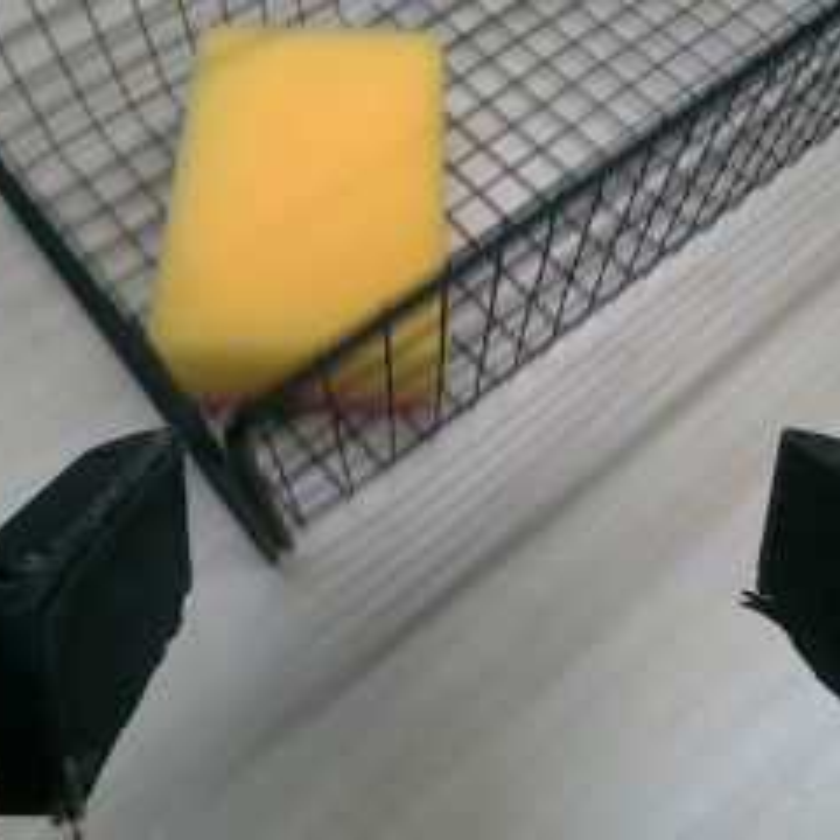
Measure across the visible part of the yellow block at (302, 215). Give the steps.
Actual span ≈ 6.7 cm
Endpoints: (169, 215), (442, 215)
Span in pixels = 442 − 169 = 273 px
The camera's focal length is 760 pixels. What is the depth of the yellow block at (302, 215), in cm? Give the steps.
Distance from the camera = focal length × actual span / span in pixels = 760 × 6.7 / 273 = 18.7 cm
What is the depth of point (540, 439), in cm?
19.9
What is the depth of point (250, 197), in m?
0.187
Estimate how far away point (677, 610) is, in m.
0.182
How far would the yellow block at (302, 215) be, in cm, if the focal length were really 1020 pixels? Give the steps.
Distance from the camera = focal length × actual span / span in pixels = 1020 × 6.7 / 273 = 25.0 cm
